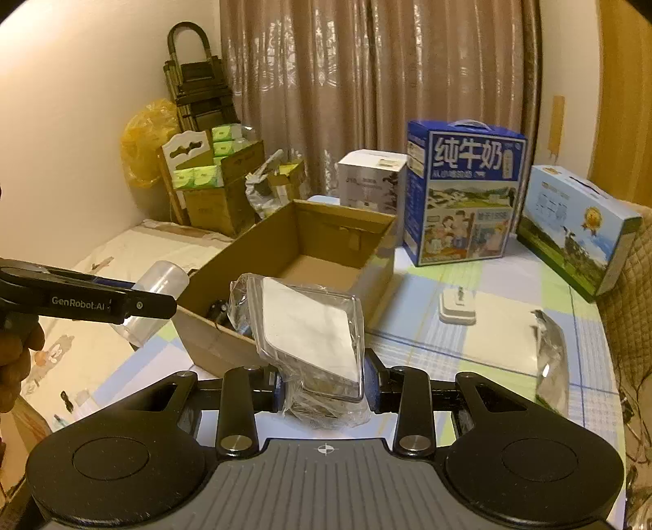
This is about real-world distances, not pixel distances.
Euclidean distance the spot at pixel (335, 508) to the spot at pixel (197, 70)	219.9 cm
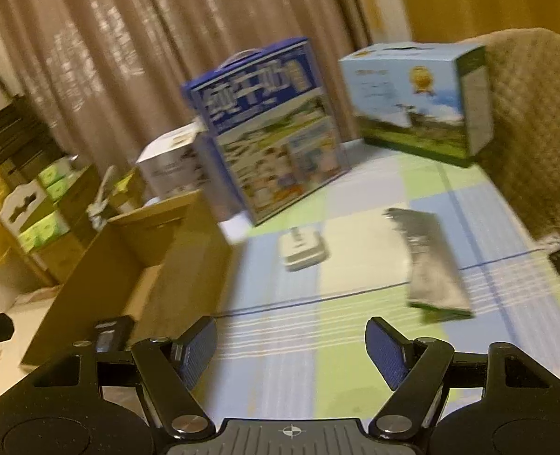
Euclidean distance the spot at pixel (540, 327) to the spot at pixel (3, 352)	180.8 cm
